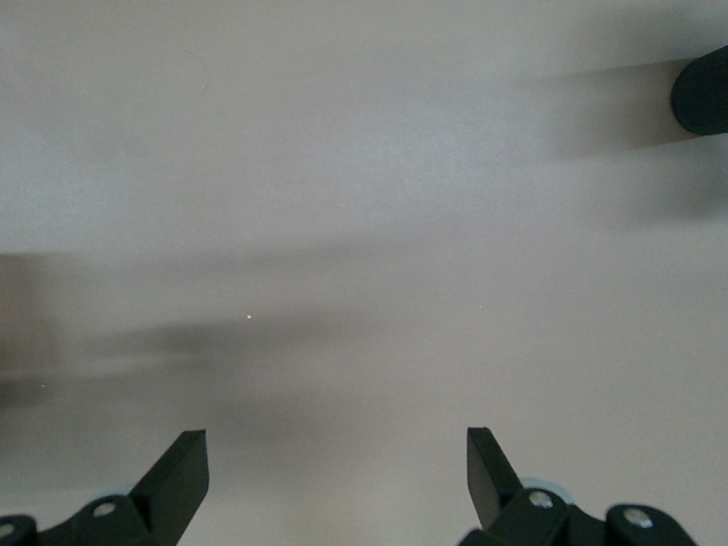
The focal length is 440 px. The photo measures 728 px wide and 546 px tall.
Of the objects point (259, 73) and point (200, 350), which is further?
point (200, 350)

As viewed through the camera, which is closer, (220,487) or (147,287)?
(147,287)

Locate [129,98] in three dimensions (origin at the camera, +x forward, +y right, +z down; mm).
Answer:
(550, -300, -223)

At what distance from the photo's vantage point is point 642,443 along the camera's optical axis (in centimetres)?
62.1

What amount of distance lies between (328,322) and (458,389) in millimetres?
204

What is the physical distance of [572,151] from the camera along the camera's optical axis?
55.3cm

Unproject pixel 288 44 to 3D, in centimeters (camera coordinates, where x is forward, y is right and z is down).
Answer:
(53.6, -9.6, -28.2)

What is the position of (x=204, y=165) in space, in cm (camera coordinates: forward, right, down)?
(56.3, -20.9, -14.0)

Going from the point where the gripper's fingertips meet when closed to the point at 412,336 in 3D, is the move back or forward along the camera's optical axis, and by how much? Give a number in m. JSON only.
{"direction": "forward", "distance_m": 0.435}

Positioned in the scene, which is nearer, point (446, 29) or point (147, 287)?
point (446, 29)

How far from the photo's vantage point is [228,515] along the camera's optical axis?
653mm

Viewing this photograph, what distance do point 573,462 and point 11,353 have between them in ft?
2.665

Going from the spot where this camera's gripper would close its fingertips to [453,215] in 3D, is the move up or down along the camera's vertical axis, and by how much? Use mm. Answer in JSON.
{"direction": "up", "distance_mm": 136}

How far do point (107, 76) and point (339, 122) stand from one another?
0.971ft

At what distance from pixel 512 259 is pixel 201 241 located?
0.410m

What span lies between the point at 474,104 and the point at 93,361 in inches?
24.39

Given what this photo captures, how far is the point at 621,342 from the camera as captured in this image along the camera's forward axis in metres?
0.596

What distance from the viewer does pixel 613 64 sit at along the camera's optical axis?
533 mm

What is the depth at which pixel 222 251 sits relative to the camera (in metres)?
0.583

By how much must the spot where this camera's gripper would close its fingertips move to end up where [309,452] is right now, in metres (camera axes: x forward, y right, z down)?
(0.468, -0.071, 0.196)

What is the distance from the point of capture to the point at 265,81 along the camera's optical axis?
1.785 feet

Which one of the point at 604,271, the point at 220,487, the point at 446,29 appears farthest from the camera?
the point at 220,487

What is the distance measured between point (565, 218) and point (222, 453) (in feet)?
1.891

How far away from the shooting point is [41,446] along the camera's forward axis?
2.091ft

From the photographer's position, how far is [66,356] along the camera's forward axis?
612mm

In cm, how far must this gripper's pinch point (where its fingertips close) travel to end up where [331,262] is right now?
42.7

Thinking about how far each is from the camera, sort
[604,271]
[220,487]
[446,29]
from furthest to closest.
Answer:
[220,487] → [604,271] → [446,29]
